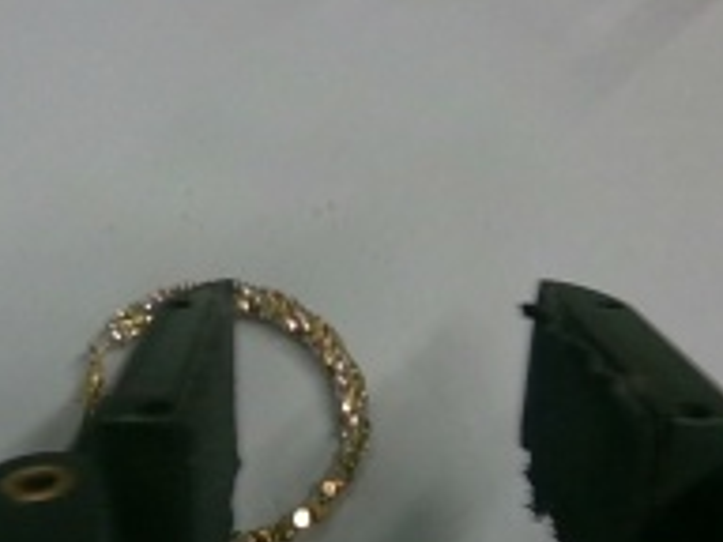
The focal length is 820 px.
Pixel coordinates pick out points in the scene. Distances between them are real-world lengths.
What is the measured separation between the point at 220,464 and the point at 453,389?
55 millimetres

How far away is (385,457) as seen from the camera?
0.410 ft

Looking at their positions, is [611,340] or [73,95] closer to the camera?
[611,340]

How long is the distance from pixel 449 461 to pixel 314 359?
0.027m

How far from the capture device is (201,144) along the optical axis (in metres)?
0.154

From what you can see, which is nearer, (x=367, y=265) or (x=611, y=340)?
(x=611, y=340)

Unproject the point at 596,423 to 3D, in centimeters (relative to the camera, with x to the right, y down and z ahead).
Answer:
(2.4, 1.6, 8.5)

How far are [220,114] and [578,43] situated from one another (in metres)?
0.084

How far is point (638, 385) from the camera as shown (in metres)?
0.080

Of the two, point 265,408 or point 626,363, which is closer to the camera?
point 626,363

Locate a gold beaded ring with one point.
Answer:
(321,415)

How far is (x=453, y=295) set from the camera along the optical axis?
0.473 feet

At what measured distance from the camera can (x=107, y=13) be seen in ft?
0.554

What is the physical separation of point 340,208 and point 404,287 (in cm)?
2.0

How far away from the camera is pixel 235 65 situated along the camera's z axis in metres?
0.167

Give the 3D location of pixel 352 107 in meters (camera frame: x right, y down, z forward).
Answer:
(-0.002, -0.032, 0.166)

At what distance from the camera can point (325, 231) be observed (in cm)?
14.7

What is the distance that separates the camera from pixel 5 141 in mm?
146
